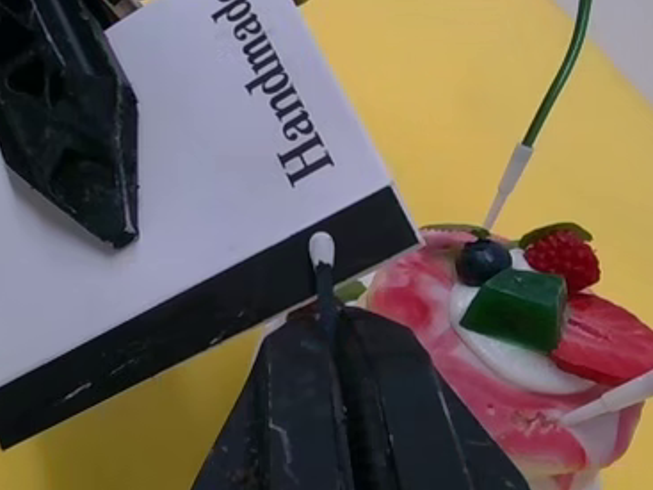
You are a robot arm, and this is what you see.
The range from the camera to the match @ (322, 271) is 10.8cm.
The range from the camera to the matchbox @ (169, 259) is 11.9cm.
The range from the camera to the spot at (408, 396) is 7.3cm.
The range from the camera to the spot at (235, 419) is 7.3cm.
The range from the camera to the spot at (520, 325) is 17.7cm.
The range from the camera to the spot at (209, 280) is 11.7cm.
